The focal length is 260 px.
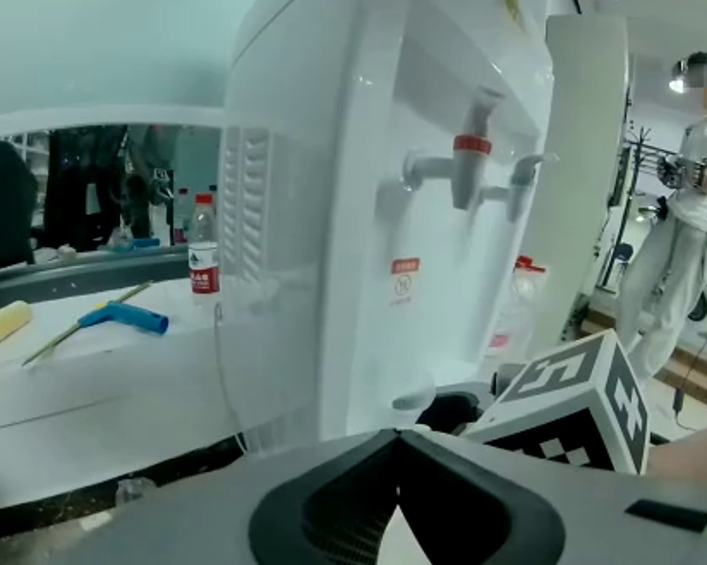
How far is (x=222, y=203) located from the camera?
0.986 feet

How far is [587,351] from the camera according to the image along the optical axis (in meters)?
0.101

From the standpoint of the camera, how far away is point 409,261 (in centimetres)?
21.2

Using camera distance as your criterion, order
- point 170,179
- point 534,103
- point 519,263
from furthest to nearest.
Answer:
point 519,263, point 170,179, point 534,103

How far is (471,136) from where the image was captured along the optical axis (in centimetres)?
13.9

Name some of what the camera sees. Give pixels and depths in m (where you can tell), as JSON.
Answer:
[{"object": "person", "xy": [695, 230]}, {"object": "white counter", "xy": [52, 383]}, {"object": "bottle", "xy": [201, 268], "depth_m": 0.485}]

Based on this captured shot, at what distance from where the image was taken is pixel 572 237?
35.90 inches

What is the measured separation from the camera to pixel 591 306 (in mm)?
1516

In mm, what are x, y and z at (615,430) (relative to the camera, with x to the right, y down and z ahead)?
(102, 58, 61)

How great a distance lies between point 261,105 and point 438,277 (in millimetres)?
217

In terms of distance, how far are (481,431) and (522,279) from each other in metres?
1.060

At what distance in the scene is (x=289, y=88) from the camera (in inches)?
5.79

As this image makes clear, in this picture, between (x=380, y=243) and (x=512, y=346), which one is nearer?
(x=380, y=243)

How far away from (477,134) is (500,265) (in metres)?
0.209

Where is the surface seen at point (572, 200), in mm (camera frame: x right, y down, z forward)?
(959, -397, 895)

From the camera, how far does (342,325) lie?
0.149 metres

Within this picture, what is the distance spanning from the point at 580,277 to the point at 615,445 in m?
1.240

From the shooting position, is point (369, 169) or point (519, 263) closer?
point (369, 169)
